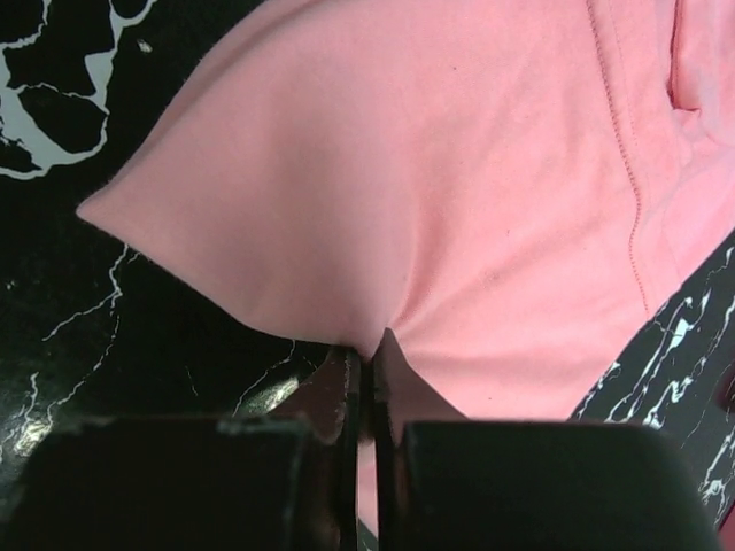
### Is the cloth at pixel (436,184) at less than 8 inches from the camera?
yes

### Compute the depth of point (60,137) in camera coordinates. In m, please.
approximately 0.103 metres

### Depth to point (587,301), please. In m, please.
approximately 0.191 metres

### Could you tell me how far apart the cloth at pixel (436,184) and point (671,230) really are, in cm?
approximately 14.6 centimetres

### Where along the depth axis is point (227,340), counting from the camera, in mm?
approximately 133 millimetres

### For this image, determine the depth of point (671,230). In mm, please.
approximately 220 millimetres

